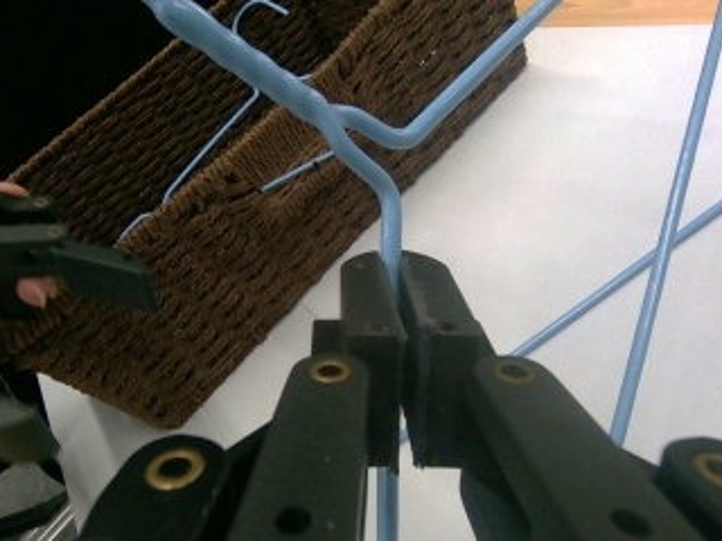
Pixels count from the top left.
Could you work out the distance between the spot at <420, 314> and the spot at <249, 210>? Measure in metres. 0.214 metres
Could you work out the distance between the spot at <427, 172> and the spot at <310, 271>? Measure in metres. 0.110 metres
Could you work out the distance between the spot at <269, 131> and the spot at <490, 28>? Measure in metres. 0.177 metres
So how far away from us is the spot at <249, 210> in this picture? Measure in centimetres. 27.6 centimetres
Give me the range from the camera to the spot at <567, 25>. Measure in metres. 0.391 metres
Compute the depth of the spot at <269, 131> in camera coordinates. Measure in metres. 0.266 metres
